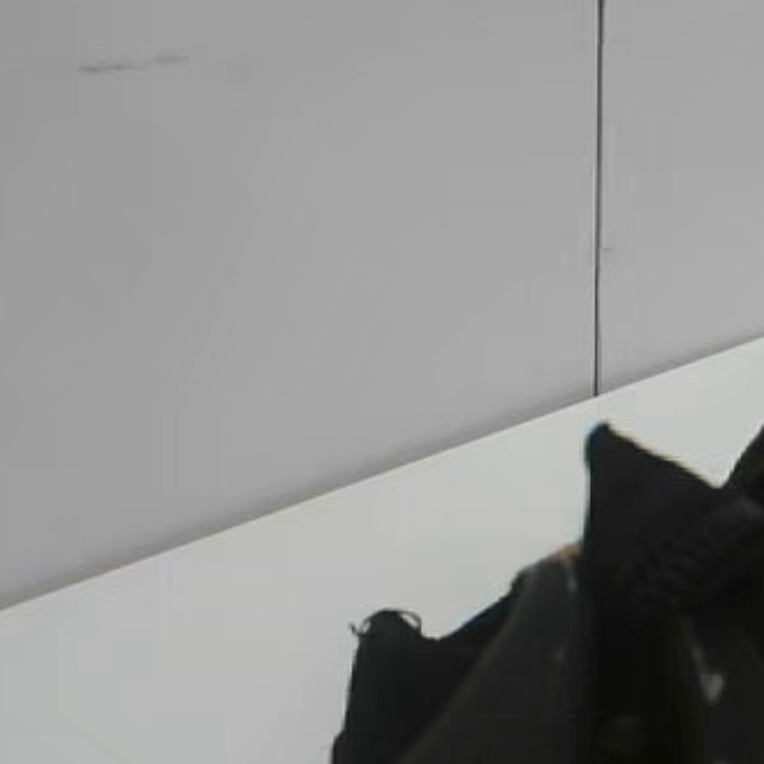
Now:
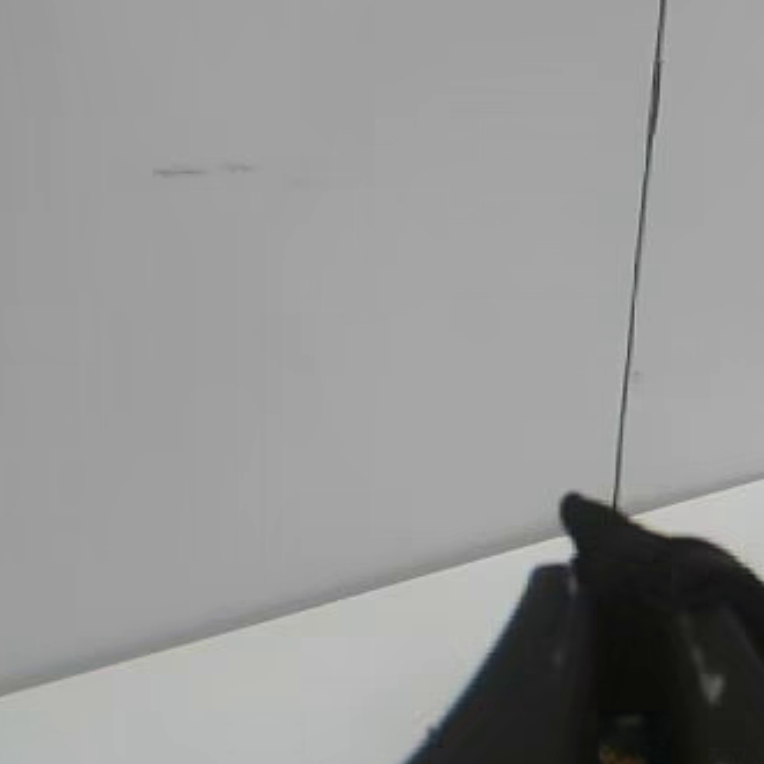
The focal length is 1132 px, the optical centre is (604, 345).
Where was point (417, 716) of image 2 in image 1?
[411, 598]
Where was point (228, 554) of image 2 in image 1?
[207, 457]
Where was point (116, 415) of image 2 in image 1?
[75, 325]
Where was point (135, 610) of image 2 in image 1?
[120, 518]
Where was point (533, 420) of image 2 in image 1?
[505, 302]
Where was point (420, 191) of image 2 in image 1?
[364, 71]
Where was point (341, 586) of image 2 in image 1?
[326, 481]
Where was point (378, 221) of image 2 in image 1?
[324, 106]
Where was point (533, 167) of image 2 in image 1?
[481, 39]
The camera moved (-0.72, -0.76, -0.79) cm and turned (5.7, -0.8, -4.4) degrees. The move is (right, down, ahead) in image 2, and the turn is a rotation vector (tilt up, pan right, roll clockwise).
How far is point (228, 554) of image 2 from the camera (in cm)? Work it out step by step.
Match in image 1: (207, 457)
Lens distortion: small
With the camera's turn undone = (207, 457) rotated by (-5.7, 0.8, 4.4) degrees = (208, 541)
Shift in x = 208 - 228 = -20 px
Pixels from centre = 208 - 604 = -396 px
Depth = (focal length * move right - pixels from centre * move ahead) / shift = (1132 * (-0.72) - (-396) * (-0.79)) / (-20) = (-815.04 - 312.84) / (-20) = -1127.88 / (-20) = 56.4 cm
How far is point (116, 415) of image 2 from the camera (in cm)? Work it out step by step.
Match in image 1: (75, 325)
Lens distortion: small
With the camera's turn undone = (75, 325) rotated by (-5.7, 0.8, 4.4) degrees = (92, 398)
Shift in x = 92 - 116 = -24 px
Pixels from centre = 92 - 604 = -512 px
Depth = (focal length * move right - pixels from centre * move ahead) / shift = (1132 * (-0.72) - (-512) * (-0.79)) / (-24) = (-815.04 - 404.48) / (-24) = -1219.52 / (-24) = 50.8 cm
